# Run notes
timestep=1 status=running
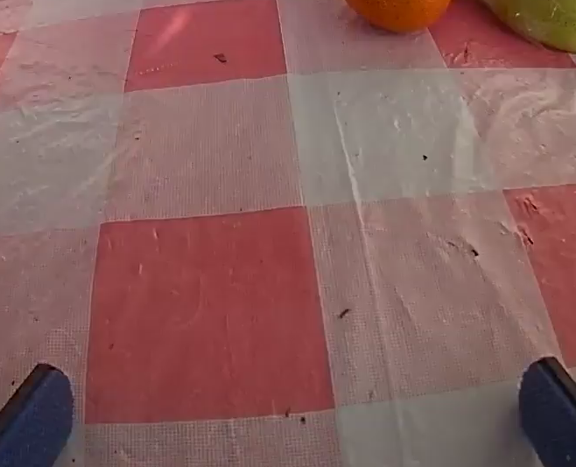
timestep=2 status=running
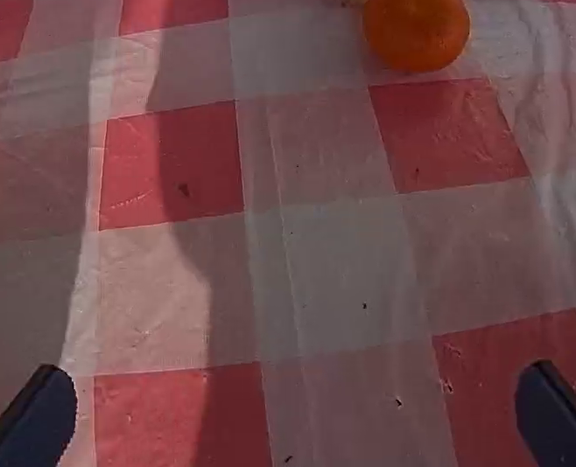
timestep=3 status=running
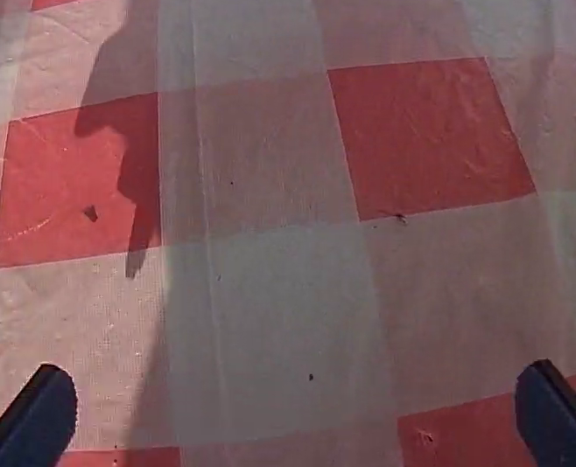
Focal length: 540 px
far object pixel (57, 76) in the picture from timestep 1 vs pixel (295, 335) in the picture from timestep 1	pixel (57, 76) in the picture from timestep 1
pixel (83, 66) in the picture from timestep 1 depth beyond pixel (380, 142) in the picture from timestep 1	3 centimetres
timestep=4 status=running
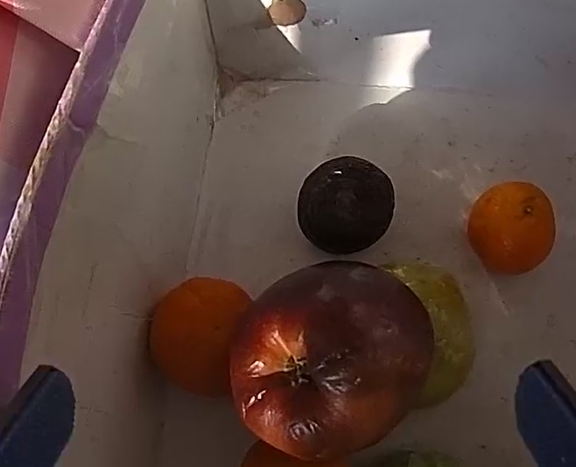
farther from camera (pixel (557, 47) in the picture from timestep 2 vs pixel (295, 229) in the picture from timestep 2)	pixel (557, 47) in the picture from timestep 2
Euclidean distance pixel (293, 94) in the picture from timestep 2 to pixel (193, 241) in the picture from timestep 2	8 centimetres
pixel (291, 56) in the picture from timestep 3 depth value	18 centimetres
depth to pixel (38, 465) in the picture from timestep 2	9 centimetres
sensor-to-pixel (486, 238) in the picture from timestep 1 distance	14 centimetres
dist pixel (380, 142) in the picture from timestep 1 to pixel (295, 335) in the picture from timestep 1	7 centimetres
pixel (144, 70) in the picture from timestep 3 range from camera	18 centimetres
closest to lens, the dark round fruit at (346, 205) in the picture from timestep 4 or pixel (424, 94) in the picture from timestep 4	the dark round fruit at (346, 205) in the picture from timestep 4
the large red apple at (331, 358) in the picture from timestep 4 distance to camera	15 centimetres
